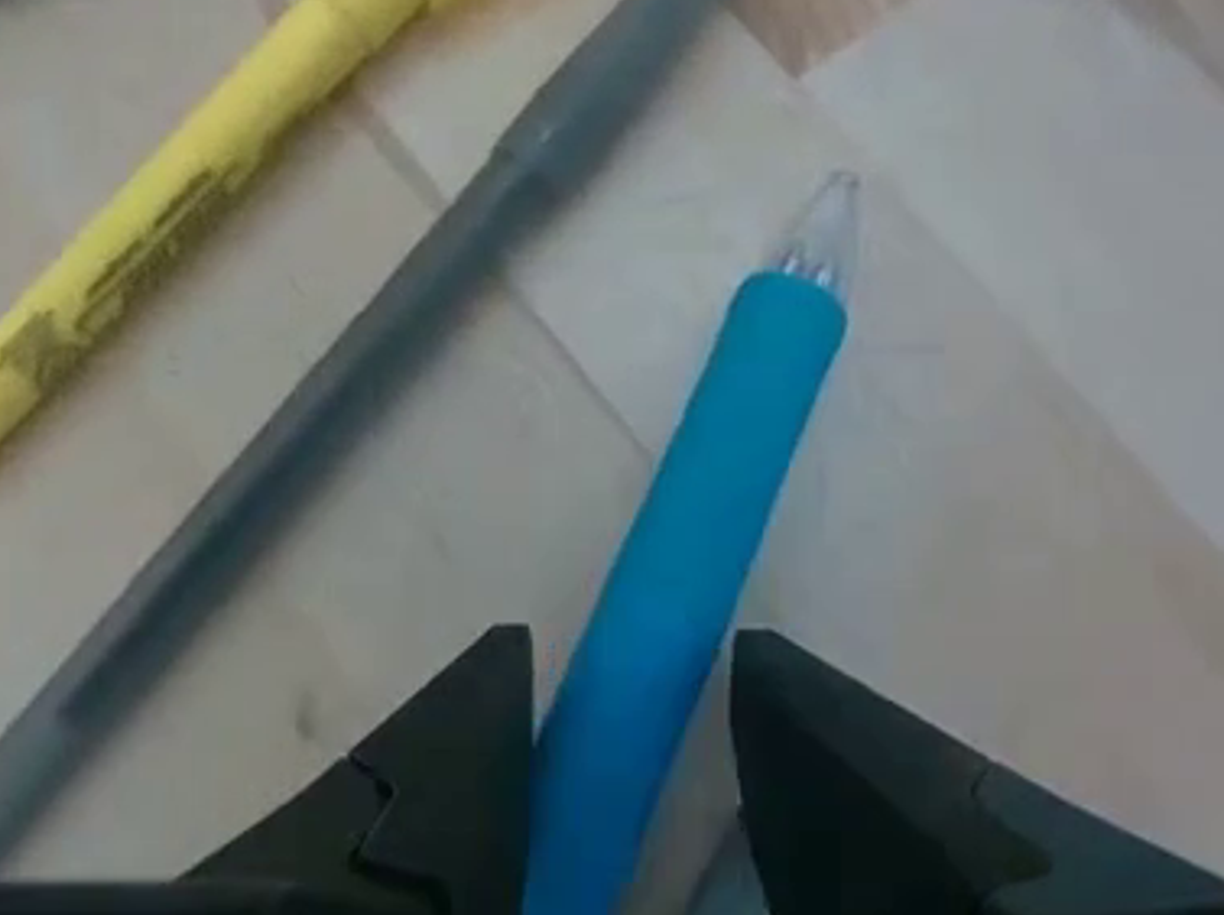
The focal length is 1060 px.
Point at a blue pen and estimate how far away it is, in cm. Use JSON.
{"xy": [683, 559], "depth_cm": 10.7}
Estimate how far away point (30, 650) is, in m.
0.123
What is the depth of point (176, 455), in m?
0.127
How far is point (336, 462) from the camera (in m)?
0.124
